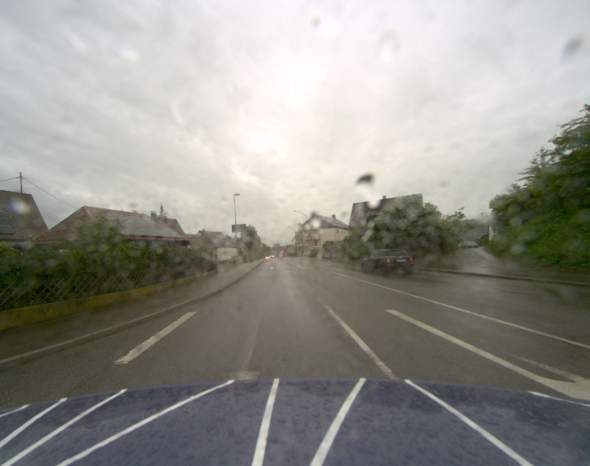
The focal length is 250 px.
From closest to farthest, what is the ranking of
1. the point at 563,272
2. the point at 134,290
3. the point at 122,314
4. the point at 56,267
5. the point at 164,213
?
the point at 56,267 → the point at 122,314 → the point at 134,290 → the point at 563,272 → the point at 164,213

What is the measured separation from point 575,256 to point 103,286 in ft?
60.3

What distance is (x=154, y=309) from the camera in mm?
6852

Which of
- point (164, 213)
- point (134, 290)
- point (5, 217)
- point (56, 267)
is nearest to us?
point (56, 267)

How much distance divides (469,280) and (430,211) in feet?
32.7

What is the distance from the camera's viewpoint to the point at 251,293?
32.1 ft

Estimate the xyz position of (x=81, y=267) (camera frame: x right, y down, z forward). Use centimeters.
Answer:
(-582, 94, 647)

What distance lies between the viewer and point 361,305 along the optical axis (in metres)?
7.35

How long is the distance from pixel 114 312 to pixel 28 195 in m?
28.3

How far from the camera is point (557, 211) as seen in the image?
18.5 m

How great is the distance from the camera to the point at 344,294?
9.06 meters

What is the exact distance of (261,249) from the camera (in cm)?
6467

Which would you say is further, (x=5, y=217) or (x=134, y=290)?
(x=5, y=217)

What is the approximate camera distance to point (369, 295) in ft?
29.0

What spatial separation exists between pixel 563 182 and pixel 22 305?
21.8 meters

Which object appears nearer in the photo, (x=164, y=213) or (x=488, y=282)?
(x=488, y=282)

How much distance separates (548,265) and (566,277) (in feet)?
3.13

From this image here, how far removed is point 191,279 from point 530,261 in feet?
57.9

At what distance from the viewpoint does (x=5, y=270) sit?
5083 millimetres

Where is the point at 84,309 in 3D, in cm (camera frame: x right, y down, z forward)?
(-558, 202, 622)

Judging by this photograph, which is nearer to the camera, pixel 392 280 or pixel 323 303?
pixel 323 303

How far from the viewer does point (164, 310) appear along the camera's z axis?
265 inches

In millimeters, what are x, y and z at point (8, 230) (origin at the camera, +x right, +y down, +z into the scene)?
(-24475, -272, 20109)
